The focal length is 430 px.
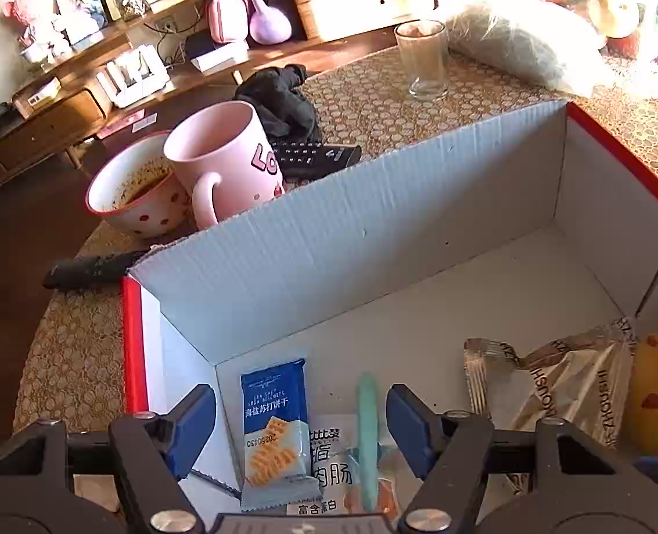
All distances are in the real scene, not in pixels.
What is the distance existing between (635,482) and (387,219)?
0.202 metres

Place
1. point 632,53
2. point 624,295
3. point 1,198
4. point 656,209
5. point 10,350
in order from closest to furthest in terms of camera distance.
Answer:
point 656,209 → point 624,295 → point 632,53 → point 10,350 → point 1,198

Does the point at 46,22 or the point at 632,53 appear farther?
the point at 46,22

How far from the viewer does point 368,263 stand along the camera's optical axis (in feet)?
0.875

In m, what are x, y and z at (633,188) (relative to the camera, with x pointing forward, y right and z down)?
(0.187, 0.162, -0.044)

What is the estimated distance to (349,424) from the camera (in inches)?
9.20

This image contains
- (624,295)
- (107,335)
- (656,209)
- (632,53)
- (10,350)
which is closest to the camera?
(656,209)

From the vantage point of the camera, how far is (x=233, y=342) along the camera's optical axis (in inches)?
10.95

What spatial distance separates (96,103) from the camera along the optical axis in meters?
1.447

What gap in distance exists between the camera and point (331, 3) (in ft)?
4.398

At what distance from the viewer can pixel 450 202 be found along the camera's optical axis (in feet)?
0.826

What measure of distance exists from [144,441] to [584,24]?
20.92 inches

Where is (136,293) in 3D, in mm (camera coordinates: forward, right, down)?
(212, -100, 13)

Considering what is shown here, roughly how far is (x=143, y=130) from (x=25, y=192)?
0.728 meters

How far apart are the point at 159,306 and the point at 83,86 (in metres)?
1.600

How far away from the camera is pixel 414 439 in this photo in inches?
3.91

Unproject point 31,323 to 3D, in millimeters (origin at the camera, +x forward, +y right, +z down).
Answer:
(1155, -951, 172)

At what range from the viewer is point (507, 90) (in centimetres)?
42.6

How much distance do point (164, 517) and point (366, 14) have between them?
164.7 centimetres

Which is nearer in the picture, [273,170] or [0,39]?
[273,170]

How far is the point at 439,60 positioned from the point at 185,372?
1.248 feet

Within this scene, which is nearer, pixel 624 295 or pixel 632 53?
pixel 624 295

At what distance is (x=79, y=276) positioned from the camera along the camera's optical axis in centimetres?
38.0
